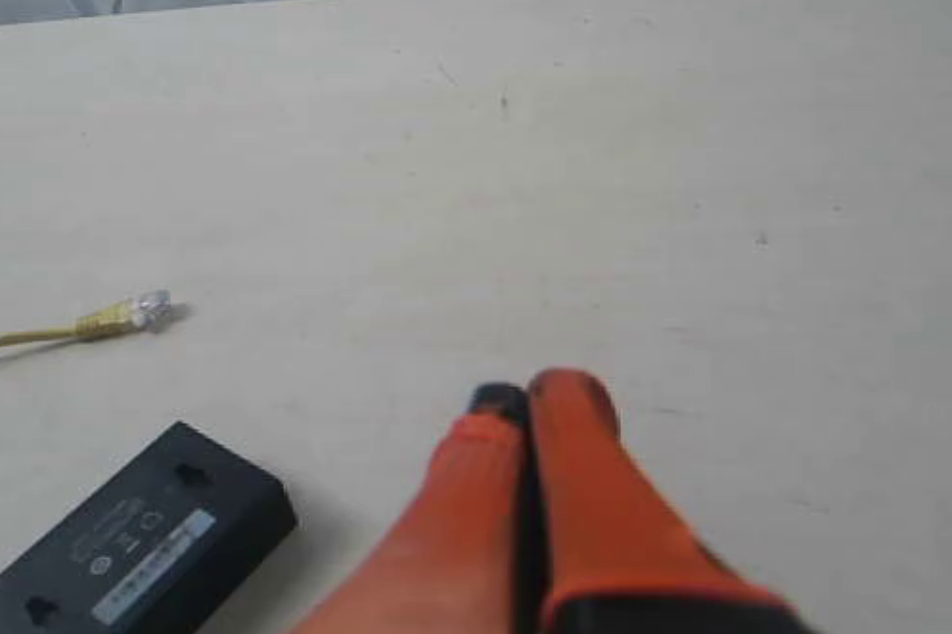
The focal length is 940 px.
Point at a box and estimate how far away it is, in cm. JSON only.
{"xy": [123, 554], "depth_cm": 29.2}
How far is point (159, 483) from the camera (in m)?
0.31
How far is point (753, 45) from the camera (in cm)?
55.9
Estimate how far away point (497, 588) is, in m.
0.07
